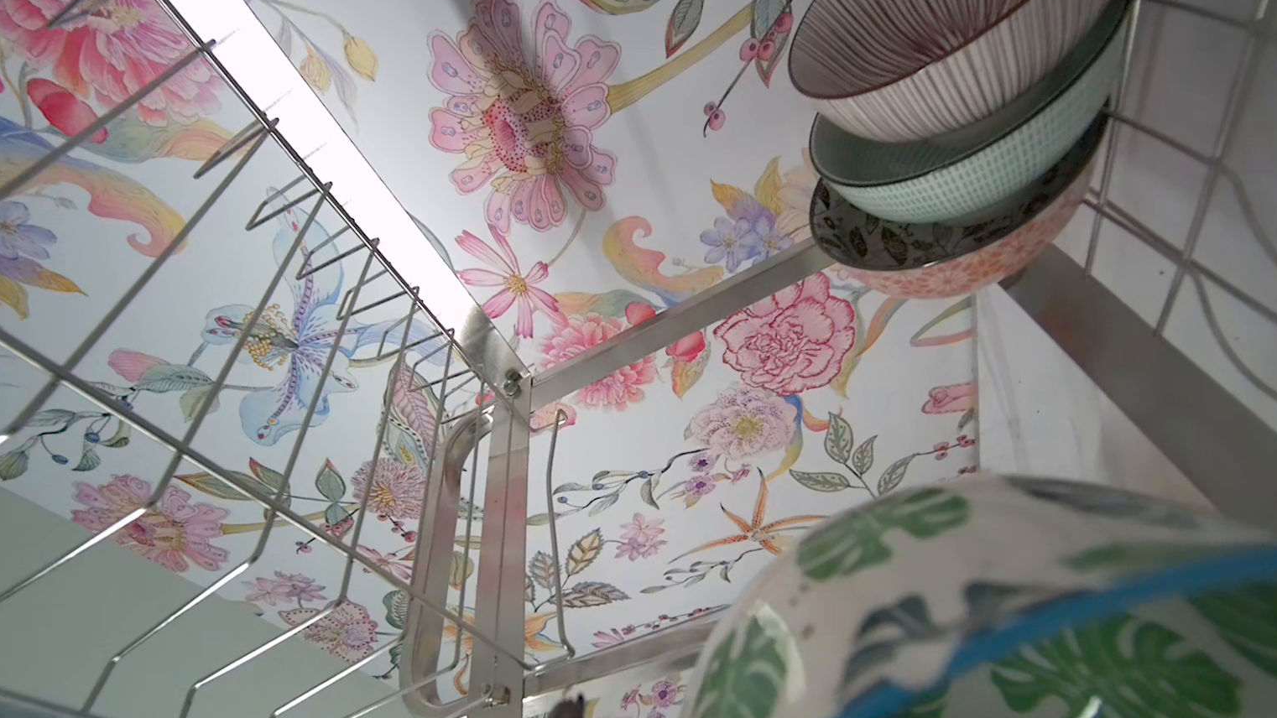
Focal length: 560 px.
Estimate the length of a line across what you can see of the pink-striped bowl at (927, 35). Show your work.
Physical size ≈ 10.4 cm
Edge pixels: (794, 37), (1080, 37)
Size in pixels = 1080 − 794 = 286 px
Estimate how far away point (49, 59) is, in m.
0.354
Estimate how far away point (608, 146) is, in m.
0.429
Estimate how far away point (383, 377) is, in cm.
54.5
